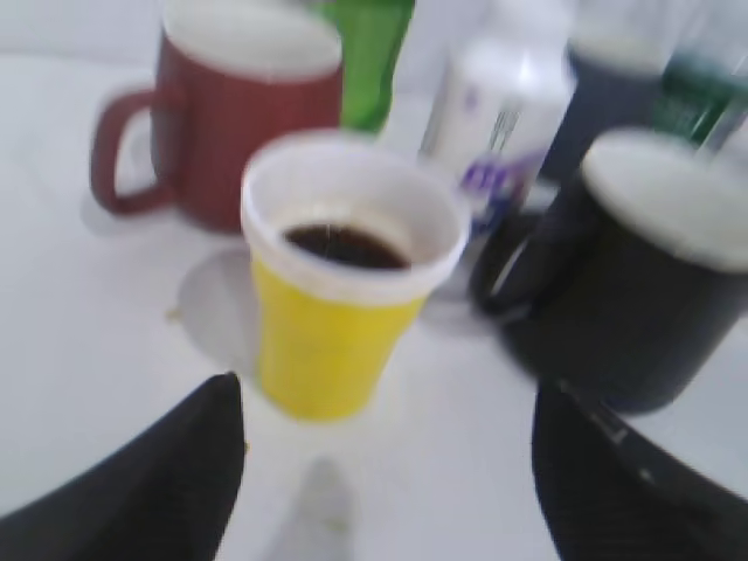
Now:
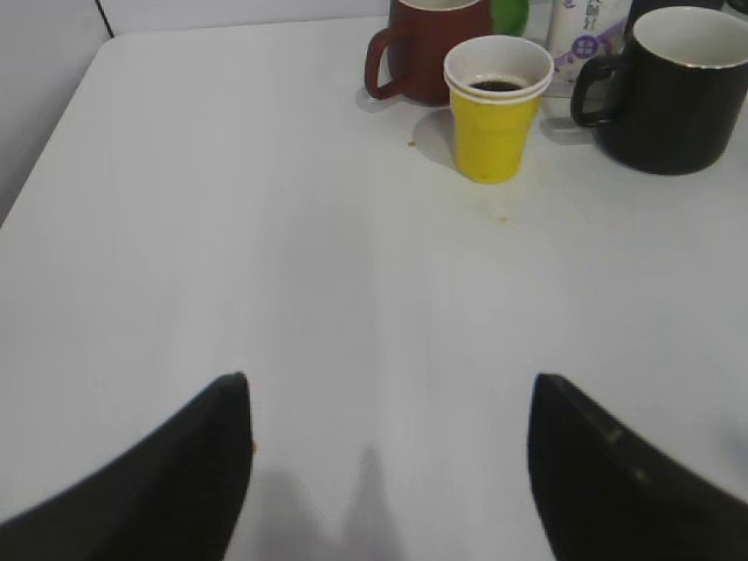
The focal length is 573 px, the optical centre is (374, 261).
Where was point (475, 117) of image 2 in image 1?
[299, 316]
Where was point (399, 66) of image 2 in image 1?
[168, 158]
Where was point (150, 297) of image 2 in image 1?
out of view
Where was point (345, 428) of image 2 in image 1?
out of view
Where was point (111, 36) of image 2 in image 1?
out of view
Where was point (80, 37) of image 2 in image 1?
out of view
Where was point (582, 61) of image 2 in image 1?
[475, 198]
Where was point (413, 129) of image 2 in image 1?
[181, 282]
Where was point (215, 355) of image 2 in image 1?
out of view
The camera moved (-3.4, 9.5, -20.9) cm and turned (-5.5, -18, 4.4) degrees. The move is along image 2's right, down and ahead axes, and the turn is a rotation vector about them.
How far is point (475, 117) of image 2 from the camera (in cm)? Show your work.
In image 1: (299, 316)
Lens distortion: small
With the camera's turn undone = (299, 316) rotated by (5.5, 18, -4.4) degrees = (483, 259)
Parallax in y = 259 − 117 = 142 px
Pixels from centre = 259 − 261 = -2 px
Depth = (focal length × move down − pixels from centre × move ahead) ÷ parallax = (573 × 9.5 − (-2) × (-20.9)) ÷ 142 = (5443.5 − 41.8) ÷ 142 = 5401.7 ÷ 142 = 38.0 cm
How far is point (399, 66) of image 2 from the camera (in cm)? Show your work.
In image 1: (168, 158)
Lens distortion: small
With the camera's turn undone = (168, 158) rotated by (5.5, 18, -4.4) degrees = (345, 117)
Parallax in x = 345 − 399 = -54 px
Pixels from centre = 345 − 374 = -29 px
Depth = (focal length × move right − pixels from centre × move ahead) ÷ parallax = (573 × (-3.4) − (-29) × (-20.9)) ÷ (-54) = (-1948.2 − 606.1) ÷ (-54) = -2554.3 ÷ (-54) = 47.3 cm
